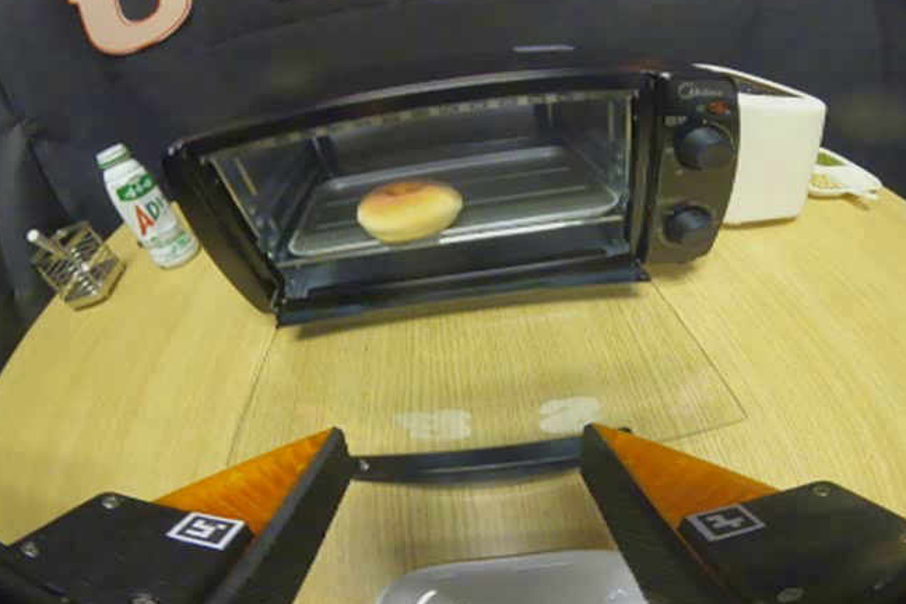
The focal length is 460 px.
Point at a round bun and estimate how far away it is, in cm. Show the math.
Pixel: (408, 210)
Edge pixels: (359, 223), (462, 197)
Size in pixels = sqrt((462 - 359)**2 + (223 - 197)**2) = 106 px
Physical size ~ 7.2 cm
Depth = focal length * physical size / size in pixels = 460 * 7.2 / 106 = 31.2 cm
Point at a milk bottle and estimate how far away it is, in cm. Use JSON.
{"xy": [147, 206], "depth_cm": 43.1}
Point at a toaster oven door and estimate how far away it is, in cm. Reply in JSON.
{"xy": [485, 374], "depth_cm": 28.2}
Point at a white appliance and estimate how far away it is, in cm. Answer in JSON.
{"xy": [775, 150], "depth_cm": 29.1}
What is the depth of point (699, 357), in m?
0.260
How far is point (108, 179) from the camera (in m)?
0.389
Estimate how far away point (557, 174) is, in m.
0.349
